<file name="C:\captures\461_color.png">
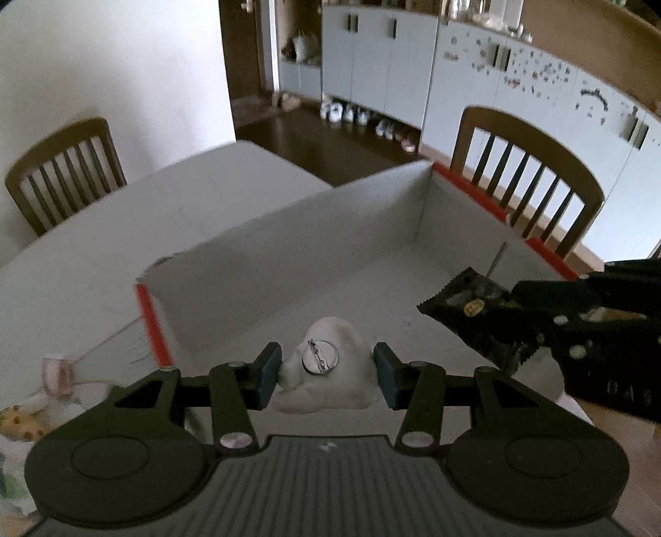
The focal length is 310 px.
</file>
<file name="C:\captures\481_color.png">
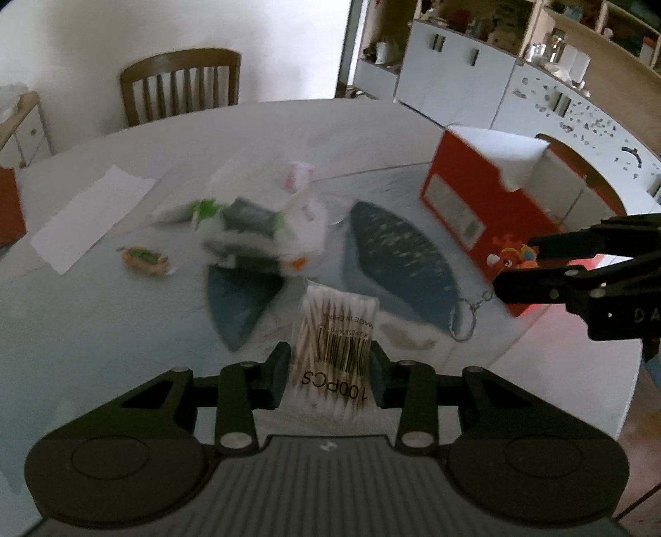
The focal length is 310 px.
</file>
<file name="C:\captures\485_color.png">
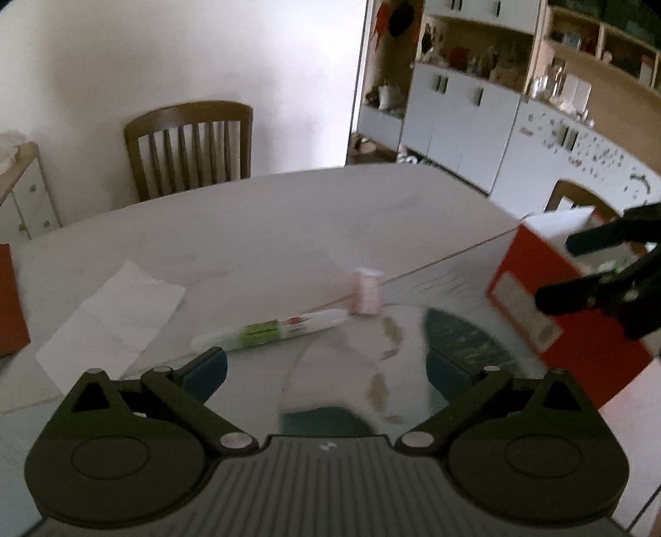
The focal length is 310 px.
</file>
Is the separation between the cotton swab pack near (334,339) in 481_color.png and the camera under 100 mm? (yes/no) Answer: no
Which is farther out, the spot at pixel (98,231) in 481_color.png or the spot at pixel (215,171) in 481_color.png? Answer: the spot at pixel (215,171) in 481_color.png
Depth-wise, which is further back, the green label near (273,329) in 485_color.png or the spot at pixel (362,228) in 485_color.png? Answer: the spot at pixel (362,228) in 485_color.png
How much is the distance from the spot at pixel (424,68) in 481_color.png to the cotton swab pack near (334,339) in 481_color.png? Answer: 2620 mm
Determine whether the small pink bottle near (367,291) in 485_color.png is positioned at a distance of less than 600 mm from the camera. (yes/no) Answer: yes
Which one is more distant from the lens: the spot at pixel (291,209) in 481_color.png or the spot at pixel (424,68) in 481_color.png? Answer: the spot at pixel (424,68) in 481_color.png
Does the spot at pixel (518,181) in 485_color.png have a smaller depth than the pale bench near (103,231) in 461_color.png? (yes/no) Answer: no
